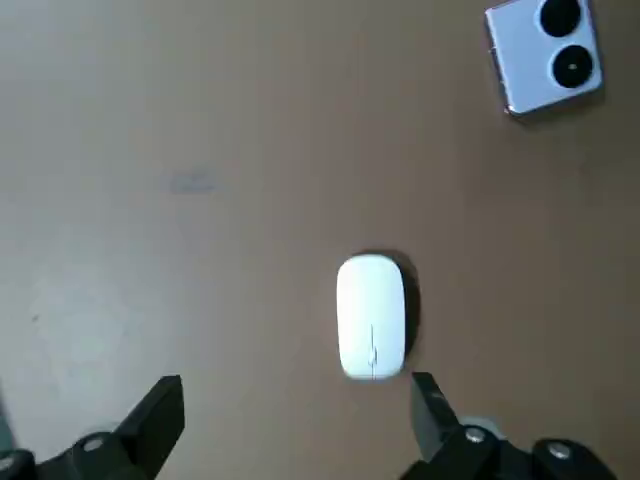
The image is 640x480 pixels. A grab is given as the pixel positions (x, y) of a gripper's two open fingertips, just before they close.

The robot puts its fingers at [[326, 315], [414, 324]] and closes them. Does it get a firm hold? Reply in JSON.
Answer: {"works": true}

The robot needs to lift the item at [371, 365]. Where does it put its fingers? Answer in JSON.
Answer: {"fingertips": [[326, 316], [414, 315]]}

